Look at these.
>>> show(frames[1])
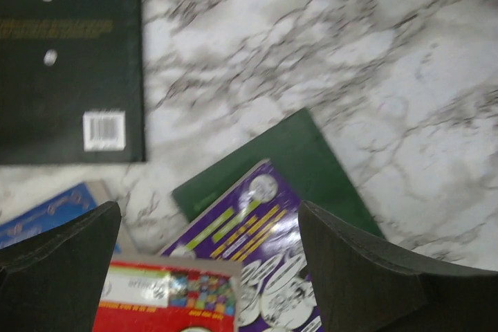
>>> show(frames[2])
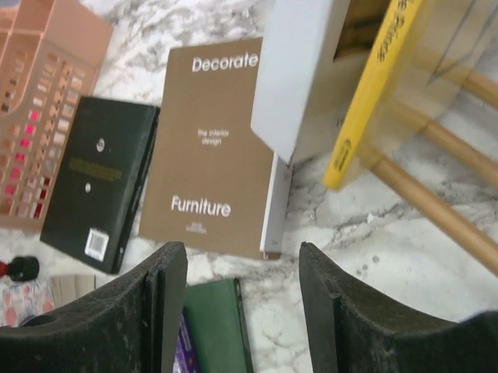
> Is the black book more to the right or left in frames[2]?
left
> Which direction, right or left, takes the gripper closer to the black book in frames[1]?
left
